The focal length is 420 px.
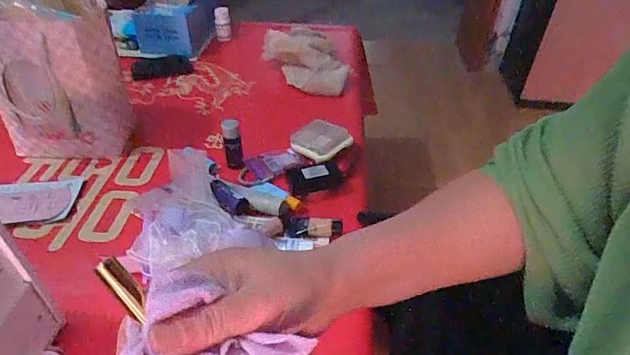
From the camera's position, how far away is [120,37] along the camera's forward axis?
83.3cm

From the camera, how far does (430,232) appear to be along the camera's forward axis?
30.3 cm

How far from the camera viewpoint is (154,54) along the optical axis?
31.86 inches

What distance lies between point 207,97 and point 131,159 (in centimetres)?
19.2

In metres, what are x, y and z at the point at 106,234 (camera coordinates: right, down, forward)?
(-0.240, 0.065, 0.480)

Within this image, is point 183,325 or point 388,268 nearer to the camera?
point 183,325

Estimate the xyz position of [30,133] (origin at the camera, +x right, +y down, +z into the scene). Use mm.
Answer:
(-373, -58, 548)

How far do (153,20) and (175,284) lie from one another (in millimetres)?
693

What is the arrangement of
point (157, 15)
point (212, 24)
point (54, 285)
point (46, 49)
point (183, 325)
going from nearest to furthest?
point (183, 325) → point (54, 285) → point (46, 49) → point (157, 15) → point (212, 24)

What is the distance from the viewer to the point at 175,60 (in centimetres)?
77.5

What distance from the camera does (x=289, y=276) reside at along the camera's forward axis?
252mm

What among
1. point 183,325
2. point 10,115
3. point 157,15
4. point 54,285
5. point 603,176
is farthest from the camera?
point 157,15

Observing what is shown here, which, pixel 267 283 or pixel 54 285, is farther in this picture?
pixel 54 285

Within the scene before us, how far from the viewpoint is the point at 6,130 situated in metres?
0.54

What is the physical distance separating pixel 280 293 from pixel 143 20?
2.363ft

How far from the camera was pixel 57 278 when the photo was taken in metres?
0.43

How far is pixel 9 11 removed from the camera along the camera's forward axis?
45.3 cm

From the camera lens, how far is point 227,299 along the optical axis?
0.744ft

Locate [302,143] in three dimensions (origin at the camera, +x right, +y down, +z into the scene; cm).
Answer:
(-1.7, -4.6, 56.3)

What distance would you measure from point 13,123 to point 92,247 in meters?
0.22

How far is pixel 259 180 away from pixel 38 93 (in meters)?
0.28

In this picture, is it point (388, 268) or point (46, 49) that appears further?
point (46, 49)

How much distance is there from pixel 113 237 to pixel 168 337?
0.31 m
